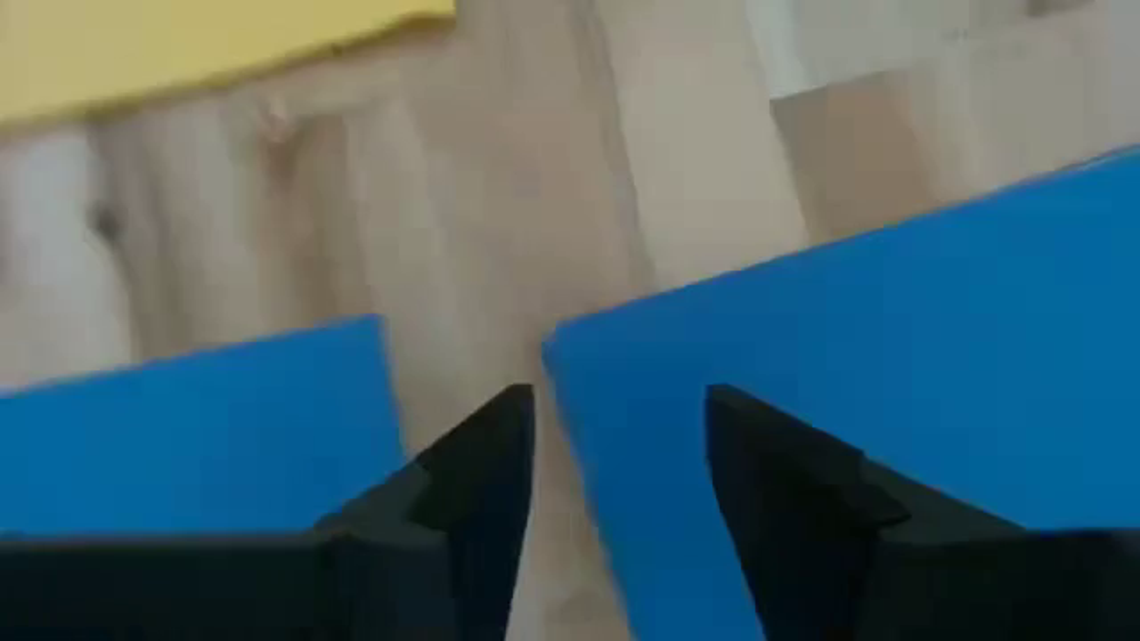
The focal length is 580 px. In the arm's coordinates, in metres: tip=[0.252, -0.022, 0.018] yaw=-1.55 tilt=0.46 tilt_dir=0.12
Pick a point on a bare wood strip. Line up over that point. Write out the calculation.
Bare wood strip: pixel (606, 212)
Spot straight below the gripper: (619, 414)
Offset right in the picture ≈ -0.003 m
Offset up in the picture ≈ 0.046 m
Picture right, in the arm's axes = (cos(yaw), sin(yaw)) = (cos(-1.55), sin(-1.55)) = (0.021, -1.000)
Picture up, in the arm's axes = (-sin(yaw), cos(yaw)) = (1.000, 0.021)
Move = offset right × picture right + offset up × picture up = -0.003 × (0.021, -1.000) + 0.046 × (1.000, 0.021) = (0.046, 0.004) m
Goal = tip + move = (0.252, -0.022) + (0.046, 0.004) = (0.298, -0.018) m
Distance to move = √(0.046² + 0.004²) = 0.046 m
Already lined up (within 0.02 m)? 0.046 ≥ 0.02, so no
